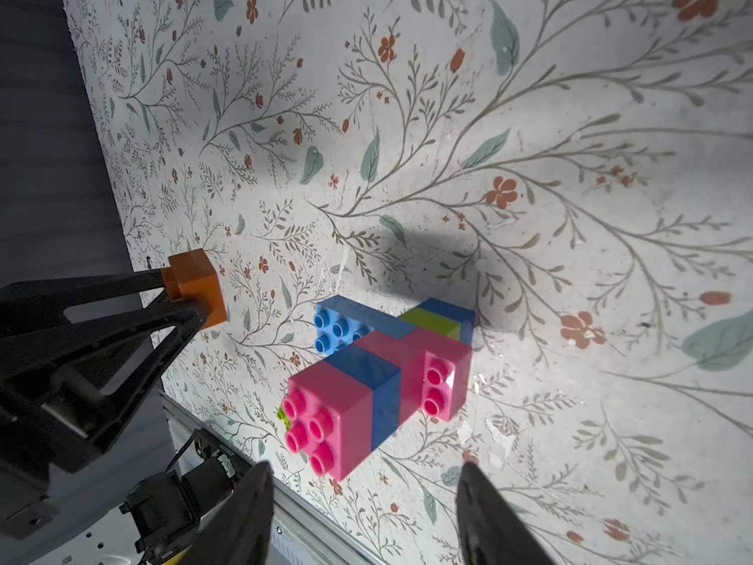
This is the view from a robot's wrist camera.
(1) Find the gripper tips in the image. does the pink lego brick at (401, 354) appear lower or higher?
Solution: Higher
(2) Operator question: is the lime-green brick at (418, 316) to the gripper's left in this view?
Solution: No
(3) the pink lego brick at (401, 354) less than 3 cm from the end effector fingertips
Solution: No
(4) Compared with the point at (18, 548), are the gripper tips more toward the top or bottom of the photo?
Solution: Top
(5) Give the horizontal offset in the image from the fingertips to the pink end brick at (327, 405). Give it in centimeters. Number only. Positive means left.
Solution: 1.6
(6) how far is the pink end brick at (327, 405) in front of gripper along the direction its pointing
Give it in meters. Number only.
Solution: 0.033
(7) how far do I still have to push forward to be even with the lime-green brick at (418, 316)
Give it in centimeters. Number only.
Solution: 10.6
